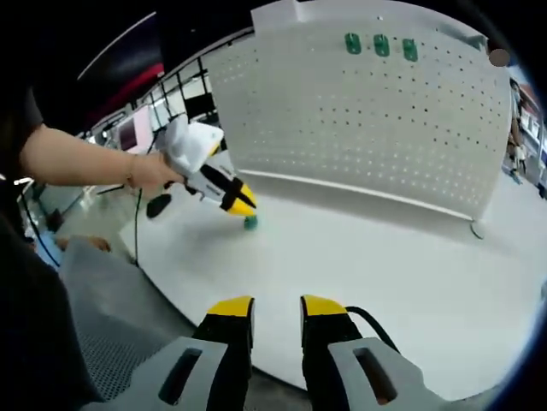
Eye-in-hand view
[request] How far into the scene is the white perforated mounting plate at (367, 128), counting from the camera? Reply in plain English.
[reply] The camera is separated from the white perforated mounting plate at (367, 128) by 0.286 meters.
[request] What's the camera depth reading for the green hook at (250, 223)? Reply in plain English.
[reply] The green hook at (250, 223) lies at roughly 0.344 meters from the camera.
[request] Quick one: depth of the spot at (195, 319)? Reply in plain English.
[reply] The distance between the lens and the spot at (195, 319) is 0.208 meters.
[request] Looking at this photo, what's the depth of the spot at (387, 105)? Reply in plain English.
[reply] The depth of the spot at (387, 105) is 0.236 meters.
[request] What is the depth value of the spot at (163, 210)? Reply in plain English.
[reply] The spot at (163, 210) is at a depth of 0.463 meters.
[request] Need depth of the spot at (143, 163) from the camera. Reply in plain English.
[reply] The depth of the spot at (143, 163) is 0.220 meters.
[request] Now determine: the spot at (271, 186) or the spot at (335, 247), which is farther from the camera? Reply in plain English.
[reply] Comparing the spot at (335, 247) and the spot at (271, 186), the more distant object is the spot at (271, 186).
